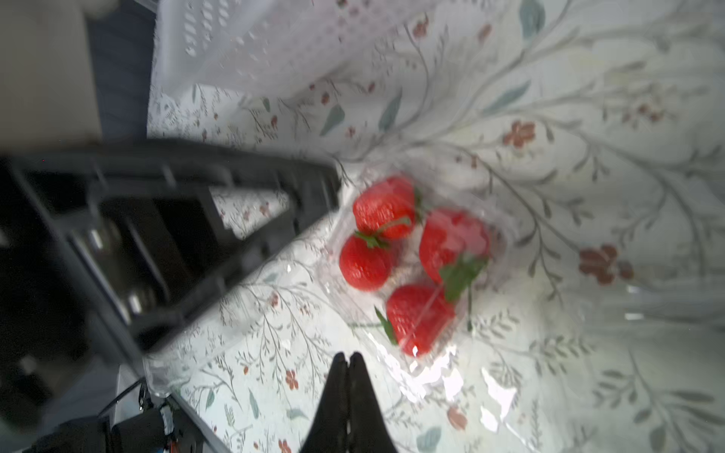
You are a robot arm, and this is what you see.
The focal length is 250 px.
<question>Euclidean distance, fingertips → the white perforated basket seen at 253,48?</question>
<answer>19.1 cm in a straight line.</answer>
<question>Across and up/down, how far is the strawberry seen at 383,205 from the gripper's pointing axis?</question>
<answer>Shift 2.0 cm right and 2.4 cm up.</answer>
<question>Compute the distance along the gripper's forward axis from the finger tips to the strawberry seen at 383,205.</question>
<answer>8.8 cm forward.</answer>
